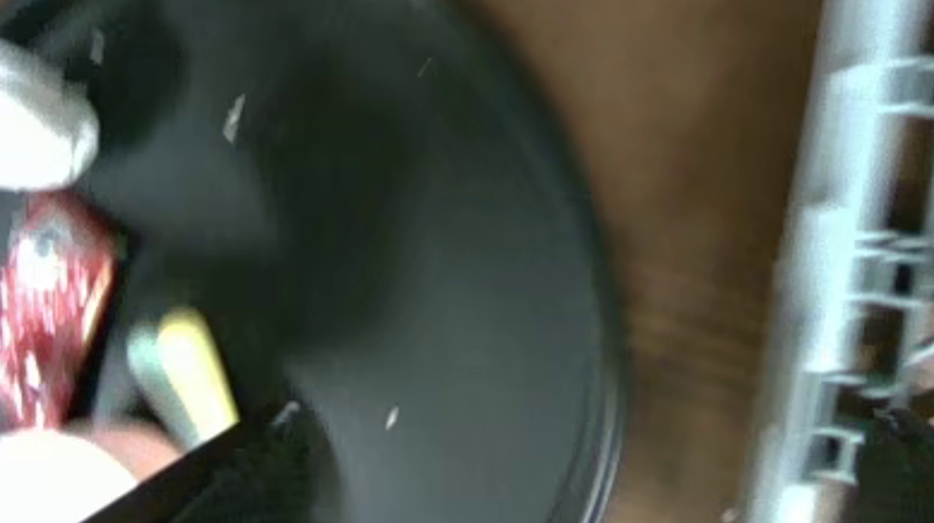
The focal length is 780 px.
To be level with the white tissue at (x=10, y=125), the gripper must still advance 22.9 centimetres.
The side offset from the fingertips to the white tissue at (x=10, y=125) works out to 24.4 centimetres to the left.
